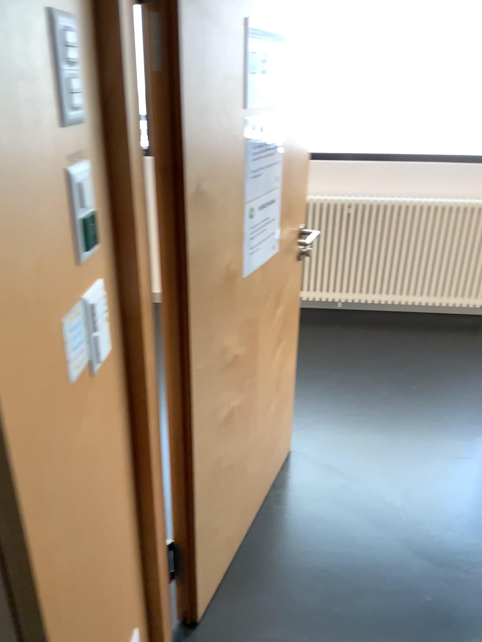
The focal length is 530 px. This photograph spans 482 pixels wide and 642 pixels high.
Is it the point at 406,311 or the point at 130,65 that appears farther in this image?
the point at 406,311

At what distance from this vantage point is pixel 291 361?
218 cm

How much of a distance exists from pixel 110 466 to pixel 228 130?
81 centimetres

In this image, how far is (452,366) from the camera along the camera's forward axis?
3.19 metres

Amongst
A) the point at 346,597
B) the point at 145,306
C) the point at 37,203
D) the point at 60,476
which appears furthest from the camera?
the point at 346,597

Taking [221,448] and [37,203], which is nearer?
[37,203]

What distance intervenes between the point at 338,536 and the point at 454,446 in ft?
2.72

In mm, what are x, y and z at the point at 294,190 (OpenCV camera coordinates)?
(182, -419, 1811)

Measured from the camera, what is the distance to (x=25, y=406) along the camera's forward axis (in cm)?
68

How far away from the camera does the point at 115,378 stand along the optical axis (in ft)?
3.48

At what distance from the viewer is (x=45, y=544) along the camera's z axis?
76 centimetres

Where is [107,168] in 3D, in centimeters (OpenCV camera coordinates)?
(-24, -26, 95)

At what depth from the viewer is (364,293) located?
12.5ft

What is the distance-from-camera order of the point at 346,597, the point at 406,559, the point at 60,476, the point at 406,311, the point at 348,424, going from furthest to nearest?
the point at 406,311 > the point at 348,424 > the point at 406,559 > the point at 346,597 > the point at 60,476

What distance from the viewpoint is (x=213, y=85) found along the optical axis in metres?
1.18

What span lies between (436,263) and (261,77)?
260 cm

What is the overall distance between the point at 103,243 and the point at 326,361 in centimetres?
241

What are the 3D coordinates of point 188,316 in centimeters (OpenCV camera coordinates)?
(-12, 0, 127)

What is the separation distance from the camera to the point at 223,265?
1404mm

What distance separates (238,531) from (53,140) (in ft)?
5.25

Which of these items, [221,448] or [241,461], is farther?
[241,461]

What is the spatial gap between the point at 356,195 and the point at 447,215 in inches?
23.9

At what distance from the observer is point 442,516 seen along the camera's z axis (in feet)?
6.84
